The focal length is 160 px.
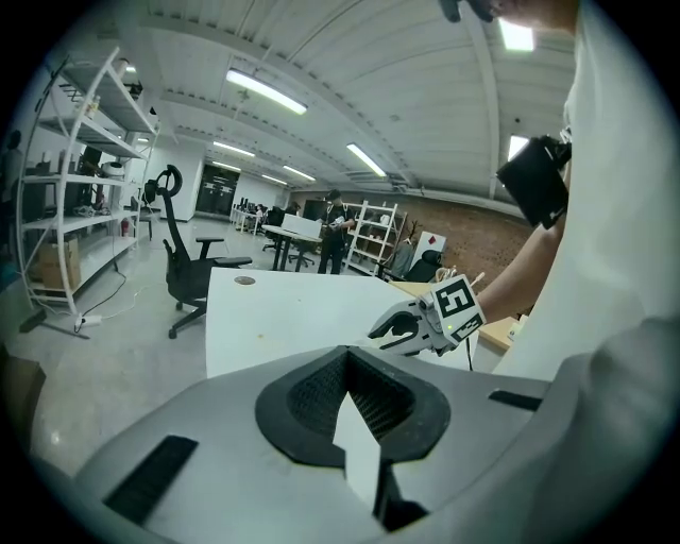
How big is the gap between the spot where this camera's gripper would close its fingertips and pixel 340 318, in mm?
275

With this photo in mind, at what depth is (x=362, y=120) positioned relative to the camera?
205.3cm

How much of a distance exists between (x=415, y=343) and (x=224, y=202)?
7196 millimetres

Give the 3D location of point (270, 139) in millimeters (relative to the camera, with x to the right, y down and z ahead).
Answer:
(-1944, -3469, 3367)

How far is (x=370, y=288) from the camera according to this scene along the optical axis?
2.240ft

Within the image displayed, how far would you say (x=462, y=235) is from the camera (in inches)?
122.69

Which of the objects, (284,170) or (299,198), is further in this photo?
(299,198)

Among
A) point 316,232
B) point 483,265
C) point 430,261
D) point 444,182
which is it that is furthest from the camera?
point 444,182

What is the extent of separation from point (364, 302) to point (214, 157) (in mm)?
7328

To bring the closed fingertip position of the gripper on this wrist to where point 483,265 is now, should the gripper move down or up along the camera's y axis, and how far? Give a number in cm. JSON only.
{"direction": "up", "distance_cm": 14.8}

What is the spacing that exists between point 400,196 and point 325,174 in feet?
8.92

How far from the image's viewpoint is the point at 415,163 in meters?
2.90

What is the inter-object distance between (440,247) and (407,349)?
3.36 metres

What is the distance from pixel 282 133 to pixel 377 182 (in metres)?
2.73

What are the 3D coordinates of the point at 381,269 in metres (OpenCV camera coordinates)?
(0.478, -0.003, 1.954)

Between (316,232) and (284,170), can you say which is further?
(284,170)

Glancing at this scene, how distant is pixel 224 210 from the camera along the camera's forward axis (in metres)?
5.13

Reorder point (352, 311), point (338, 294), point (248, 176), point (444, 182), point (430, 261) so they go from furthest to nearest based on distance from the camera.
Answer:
1. point (248, 176)
2. point (444, 182)
3. point (430, 261)
4. point (338, 294)
5. point (352, 311)

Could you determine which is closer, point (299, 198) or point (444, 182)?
point (444, 182)

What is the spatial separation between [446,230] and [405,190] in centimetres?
146.4

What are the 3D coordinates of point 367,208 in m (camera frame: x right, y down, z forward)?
(0.673, -1.728, 4.365)

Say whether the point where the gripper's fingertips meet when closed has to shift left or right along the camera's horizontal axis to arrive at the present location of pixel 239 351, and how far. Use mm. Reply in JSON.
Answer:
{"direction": "left", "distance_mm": 157}

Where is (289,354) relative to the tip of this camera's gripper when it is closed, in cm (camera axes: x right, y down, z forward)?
(-9.1, 7.8, 11.4)

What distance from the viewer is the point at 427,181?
347.2 centimetres

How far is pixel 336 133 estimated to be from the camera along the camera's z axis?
106.15 inches

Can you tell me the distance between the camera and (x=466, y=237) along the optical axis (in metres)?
3.05

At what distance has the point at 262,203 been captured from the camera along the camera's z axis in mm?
5525
